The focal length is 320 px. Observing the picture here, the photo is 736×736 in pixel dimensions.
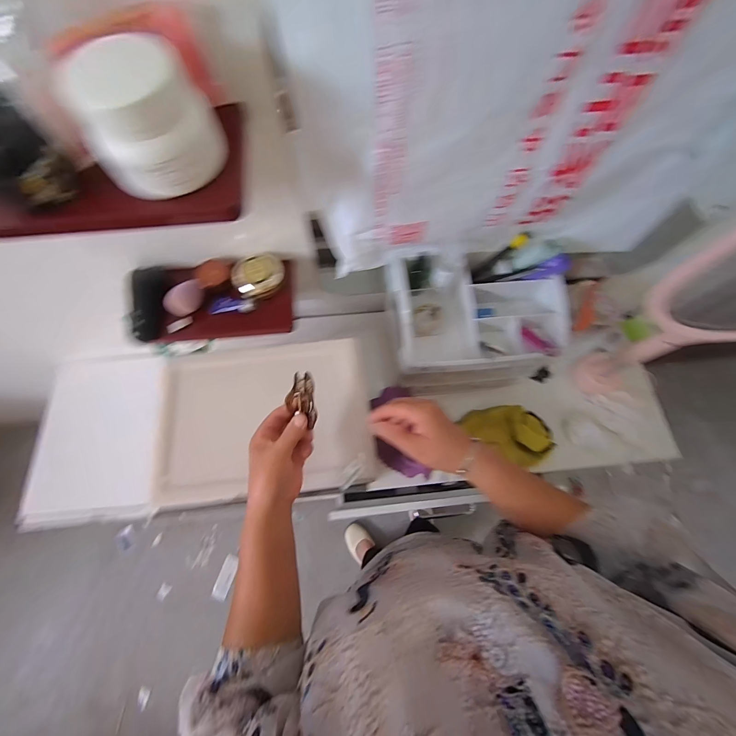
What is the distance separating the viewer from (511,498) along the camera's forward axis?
355mm

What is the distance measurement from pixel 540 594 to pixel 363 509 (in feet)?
1.441

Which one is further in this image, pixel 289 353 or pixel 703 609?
pixel 289 353

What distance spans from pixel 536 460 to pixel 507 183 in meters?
0.496

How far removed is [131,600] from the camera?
3.970 ft

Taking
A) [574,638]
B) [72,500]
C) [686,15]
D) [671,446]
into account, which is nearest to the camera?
[574,638]

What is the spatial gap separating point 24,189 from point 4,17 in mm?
110

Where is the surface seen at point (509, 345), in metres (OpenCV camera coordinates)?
(0.241, -0.038, 0.543)

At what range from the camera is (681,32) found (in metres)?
0.292

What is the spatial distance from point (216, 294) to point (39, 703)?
1671 millimetres

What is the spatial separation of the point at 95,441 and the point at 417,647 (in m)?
1.074

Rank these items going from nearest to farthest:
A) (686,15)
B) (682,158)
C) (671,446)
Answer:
(686,15) < (682,158) < (671,446)

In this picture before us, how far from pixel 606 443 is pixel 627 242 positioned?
15.31 inches

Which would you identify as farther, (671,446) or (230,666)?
(671,446)

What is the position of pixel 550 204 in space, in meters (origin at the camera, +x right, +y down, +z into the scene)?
(0.264, -0.236, 0.460)

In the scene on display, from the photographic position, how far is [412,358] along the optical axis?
0.535m

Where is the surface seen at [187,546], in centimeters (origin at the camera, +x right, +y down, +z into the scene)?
(-71.8, 70.8, 126.4)

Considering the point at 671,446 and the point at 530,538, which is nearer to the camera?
the point at 530,538

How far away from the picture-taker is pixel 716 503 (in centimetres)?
119.8

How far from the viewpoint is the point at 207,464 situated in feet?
1.584

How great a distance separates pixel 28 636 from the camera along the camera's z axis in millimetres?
1227

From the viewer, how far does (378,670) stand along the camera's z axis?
0.781ft

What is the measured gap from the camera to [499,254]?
554 mm
